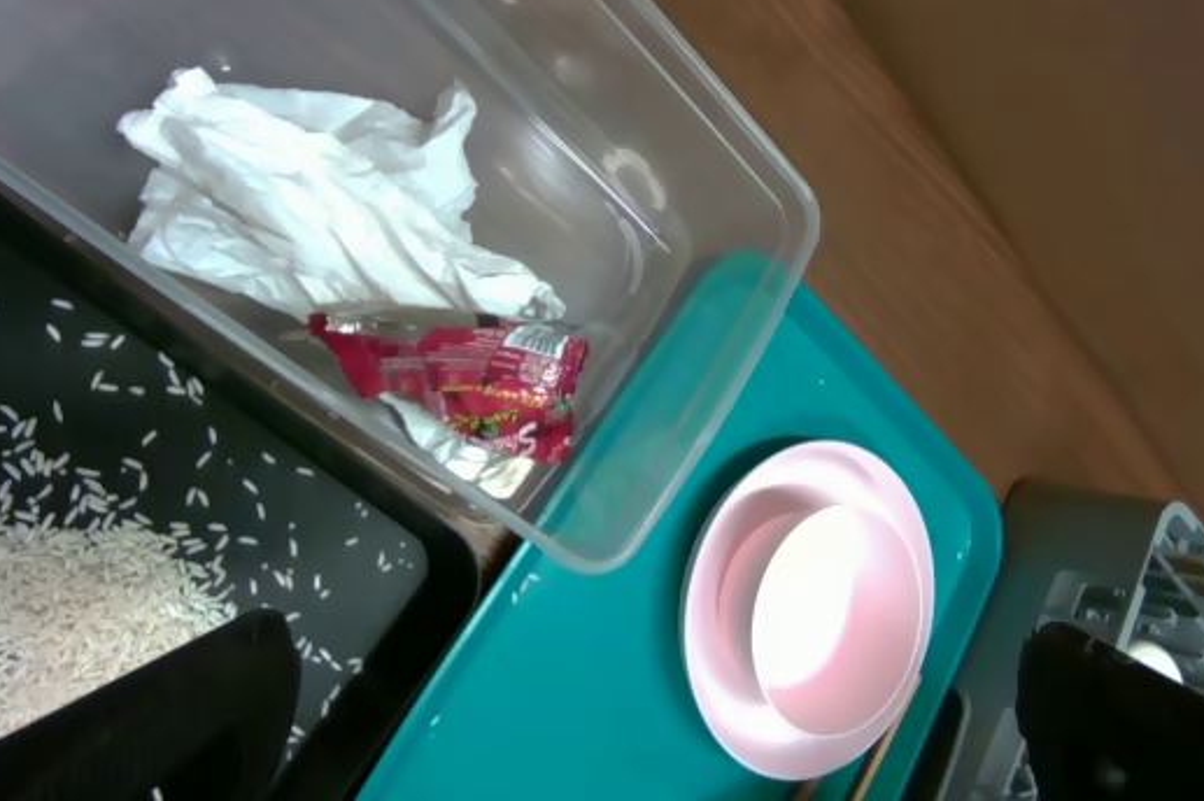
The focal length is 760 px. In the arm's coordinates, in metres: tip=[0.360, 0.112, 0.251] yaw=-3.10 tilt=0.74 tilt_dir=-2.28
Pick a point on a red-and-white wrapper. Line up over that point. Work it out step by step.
Red-and-white wrapper: at (464, 383)
Going straight down, the gripper lands at: (332, 491)
Gap right in the image ≈ 0.040 m
Gap up in the image ≈ 0.044 m
Image right, in the arm's axes = (cos(yaw), sin(yaw)) = (cos(-3.10), sin(-3.10)) = (-0.999, -0.042)
Image up, in the arm's axes = (-sin(yaw), cos(yaw)) = (0.042, -0.999)
Move = gap right × image right + gap up × image up = 0.040 × (-0.999, -0.042) + 0.044 × (0.042, -0.999) = (-0.038, -0.046) m
New position = tip + move = (0.360, 0.112) + (-0.038, -0.046) = (0.322, 0.066) m
Length of the move = √((-0.038)² + (-0.046)²) = 0.060 m
Lined up before the move (within 0.02 m)? 0.060 ≥ 0.02, so no
